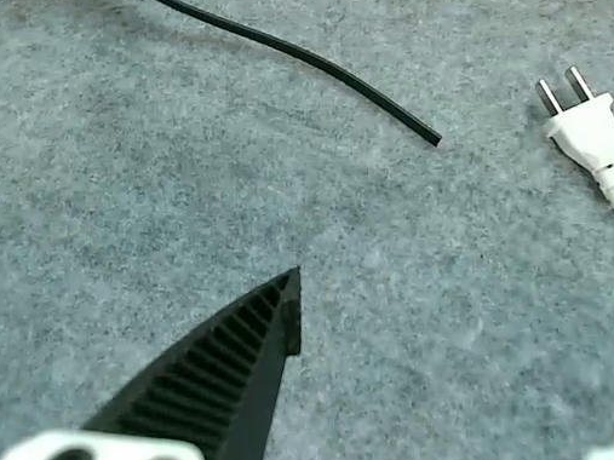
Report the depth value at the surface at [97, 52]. 21.6 cm
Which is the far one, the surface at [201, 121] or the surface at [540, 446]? the surface at [201, 121]
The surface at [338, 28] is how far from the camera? 21.3 cm
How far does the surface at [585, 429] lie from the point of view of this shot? 17.5 cm
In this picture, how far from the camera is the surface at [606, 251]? 18.8 cm
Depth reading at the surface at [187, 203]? 20.0 cm
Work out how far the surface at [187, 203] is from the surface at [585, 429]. 15.3 cm
